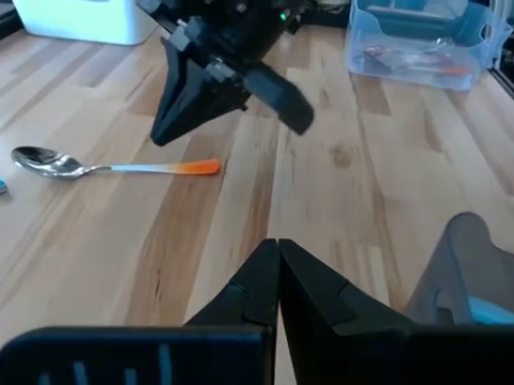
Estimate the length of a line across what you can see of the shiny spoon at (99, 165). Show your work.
Real size ~ 16.3 cm
Edges: (14, 160), (213, 173)
Apparent size = sqrt((213 - 14)**2 + (173 - 160)**2) = 199 px
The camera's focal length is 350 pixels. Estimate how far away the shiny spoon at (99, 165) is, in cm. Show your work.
Depth = focal length * real size / apparent size = 350 * 16.3 / 199 = 28.7 cm
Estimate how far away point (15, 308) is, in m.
0.208
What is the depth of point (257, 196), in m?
0.296
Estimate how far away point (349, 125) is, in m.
0.390
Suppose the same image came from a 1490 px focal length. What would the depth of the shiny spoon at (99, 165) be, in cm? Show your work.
Depth = focal length * real size / apparent size = 1490 * 16.3 / 199 = 122.0 cm
